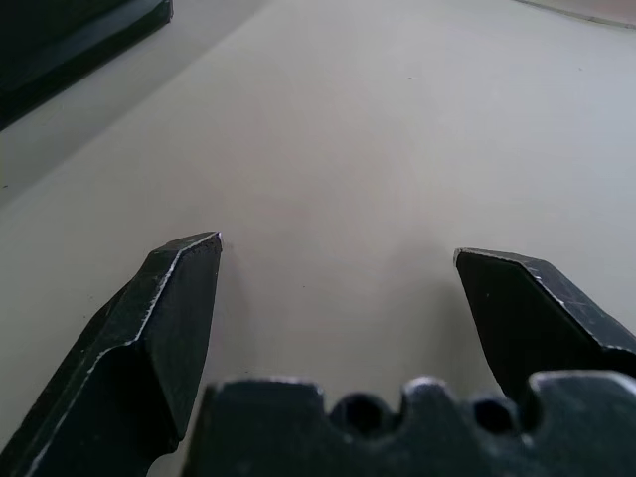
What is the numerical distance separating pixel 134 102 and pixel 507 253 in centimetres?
14.0

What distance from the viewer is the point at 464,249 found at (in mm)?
94

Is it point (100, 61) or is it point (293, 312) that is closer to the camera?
point (293, 312)

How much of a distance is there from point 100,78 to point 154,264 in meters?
0.124

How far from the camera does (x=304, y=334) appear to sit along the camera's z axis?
0.326 ft

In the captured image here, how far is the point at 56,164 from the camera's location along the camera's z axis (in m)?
0.131

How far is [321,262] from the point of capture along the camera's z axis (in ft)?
0.362

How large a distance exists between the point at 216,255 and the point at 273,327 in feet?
0.077

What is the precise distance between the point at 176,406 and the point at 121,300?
0.065 ft

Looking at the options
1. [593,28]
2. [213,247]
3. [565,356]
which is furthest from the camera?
[593,28]

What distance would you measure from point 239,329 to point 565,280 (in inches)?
2.83

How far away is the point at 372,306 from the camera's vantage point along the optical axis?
0.104 m

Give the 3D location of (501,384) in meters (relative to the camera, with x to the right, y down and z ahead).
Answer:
(0.039, 0.030, 0.080)

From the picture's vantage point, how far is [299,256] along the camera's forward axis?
0.111 meters

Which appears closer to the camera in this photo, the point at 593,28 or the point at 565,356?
the point at 565,356

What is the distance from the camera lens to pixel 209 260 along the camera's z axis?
3.48 inches

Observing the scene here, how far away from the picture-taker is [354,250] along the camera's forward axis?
113 mm

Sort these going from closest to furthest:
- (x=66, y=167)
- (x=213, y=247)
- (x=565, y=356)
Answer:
(x=565, y=356) → (x=213, y=247) → (x=66, y=167)

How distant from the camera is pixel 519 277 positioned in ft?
0.240

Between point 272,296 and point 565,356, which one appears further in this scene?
point 272,296

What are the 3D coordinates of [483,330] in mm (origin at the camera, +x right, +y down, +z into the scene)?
(38, 21, 87)

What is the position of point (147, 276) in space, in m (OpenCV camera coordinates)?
(-0.029, 0.007, 0.069)

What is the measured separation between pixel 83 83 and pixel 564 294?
176mm
